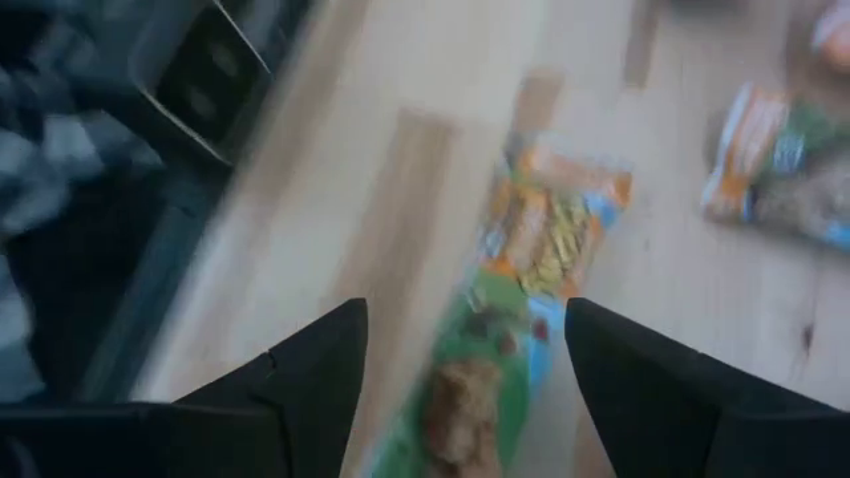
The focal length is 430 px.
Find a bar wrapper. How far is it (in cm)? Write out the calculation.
Pixel: (559, 199)
Endpoints: (452, 302), (549, 345)
Size in the image = √((549 - 452)² + (345 - 302)²) = 106 px
Real size ≈ 3.0 cm
Distance from the camera = focal length · real size / size in the image = 430 · 3.0 / 106 = 12.2 cm
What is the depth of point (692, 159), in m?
0.148
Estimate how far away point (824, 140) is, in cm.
12.8
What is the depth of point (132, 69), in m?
0.128
